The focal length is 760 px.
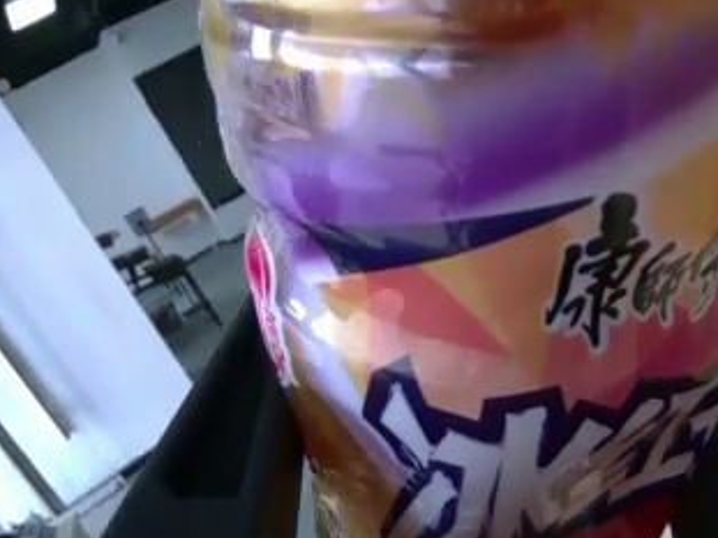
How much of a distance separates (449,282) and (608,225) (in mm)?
14

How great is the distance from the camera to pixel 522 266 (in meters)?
0.065

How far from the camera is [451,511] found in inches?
3.13

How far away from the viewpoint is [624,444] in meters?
0.076

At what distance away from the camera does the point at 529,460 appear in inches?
2.95

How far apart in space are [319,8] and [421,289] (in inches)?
0.98

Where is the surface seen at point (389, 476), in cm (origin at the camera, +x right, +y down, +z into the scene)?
(0.3, 2.2, 8.0)

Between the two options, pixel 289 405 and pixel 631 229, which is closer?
pixel 631 229

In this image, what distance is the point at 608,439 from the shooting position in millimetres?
75

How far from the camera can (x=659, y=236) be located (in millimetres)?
65

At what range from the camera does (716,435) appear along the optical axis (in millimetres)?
83

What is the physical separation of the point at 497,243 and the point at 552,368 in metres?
0.014

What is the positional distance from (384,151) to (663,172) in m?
0.023

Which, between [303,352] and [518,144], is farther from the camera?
[303,352]

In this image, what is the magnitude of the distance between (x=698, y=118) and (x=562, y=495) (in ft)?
0.133

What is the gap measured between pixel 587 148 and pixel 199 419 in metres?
0.055

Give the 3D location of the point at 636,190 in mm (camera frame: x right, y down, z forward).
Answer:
(23, -6, 62)

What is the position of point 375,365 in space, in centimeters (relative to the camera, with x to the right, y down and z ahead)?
(0.1, 1.0, 7.4)

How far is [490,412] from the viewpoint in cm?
7.2

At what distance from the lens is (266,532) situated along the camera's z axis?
3.14 inches

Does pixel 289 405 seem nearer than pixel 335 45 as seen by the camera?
No
